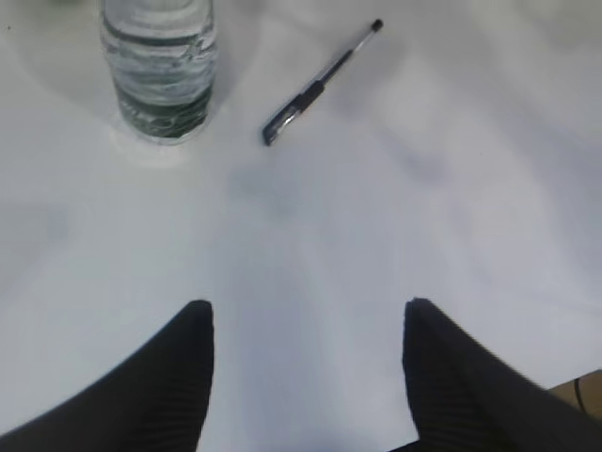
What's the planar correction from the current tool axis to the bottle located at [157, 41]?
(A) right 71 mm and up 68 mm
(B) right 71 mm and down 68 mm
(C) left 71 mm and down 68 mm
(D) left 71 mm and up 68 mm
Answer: D
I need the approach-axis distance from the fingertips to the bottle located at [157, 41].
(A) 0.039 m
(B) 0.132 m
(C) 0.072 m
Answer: B
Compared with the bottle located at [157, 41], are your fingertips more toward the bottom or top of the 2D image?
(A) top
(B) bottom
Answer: B
